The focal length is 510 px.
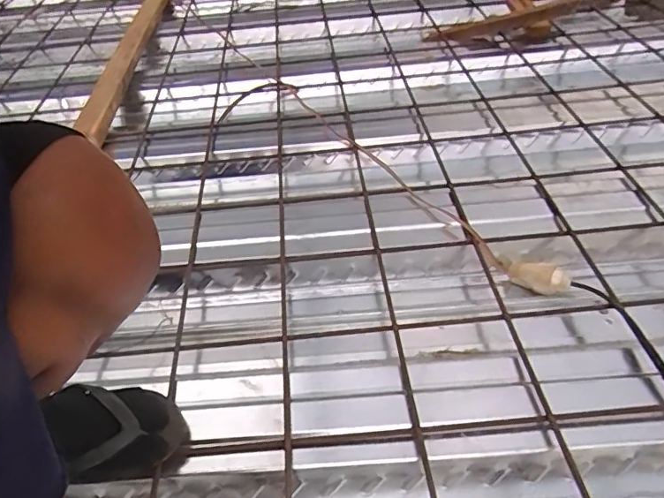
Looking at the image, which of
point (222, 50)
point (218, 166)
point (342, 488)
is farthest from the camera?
point (222, 50)

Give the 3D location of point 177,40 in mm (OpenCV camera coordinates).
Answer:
(-551, -741, 1781)

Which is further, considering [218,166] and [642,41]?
[642,41]

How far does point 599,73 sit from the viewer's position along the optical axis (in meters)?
1.385

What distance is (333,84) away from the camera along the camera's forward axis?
144.9 centimetres

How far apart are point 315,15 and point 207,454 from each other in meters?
1.745

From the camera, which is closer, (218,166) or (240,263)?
(240,263)

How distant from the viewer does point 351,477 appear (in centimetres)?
59.1

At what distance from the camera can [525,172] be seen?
1.006 m

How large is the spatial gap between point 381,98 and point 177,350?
1056 millimetres

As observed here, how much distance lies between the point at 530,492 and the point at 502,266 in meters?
0.362

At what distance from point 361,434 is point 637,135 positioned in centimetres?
95.9

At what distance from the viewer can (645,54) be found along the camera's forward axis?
142.3 centimetres

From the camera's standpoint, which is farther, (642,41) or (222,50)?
(222,50)

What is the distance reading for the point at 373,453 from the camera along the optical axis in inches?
23.63

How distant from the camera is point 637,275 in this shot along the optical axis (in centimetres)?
87.7

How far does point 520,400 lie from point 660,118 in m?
0.821

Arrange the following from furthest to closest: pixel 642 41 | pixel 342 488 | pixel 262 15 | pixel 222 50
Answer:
pixel 262 15
pixel 222 50
pixel 642 41
pixel 342 488

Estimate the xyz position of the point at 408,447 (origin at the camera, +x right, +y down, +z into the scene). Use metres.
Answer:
(0.089, 0.232, 0.603)

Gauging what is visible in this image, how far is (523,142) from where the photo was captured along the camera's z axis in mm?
1200

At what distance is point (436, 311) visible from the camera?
80.7 centimetres

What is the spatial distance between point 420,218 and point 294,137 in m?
0.406

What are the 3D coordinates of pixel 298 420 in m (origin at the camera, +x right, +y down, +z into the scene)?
(-0.043, 0.214, 0.634)
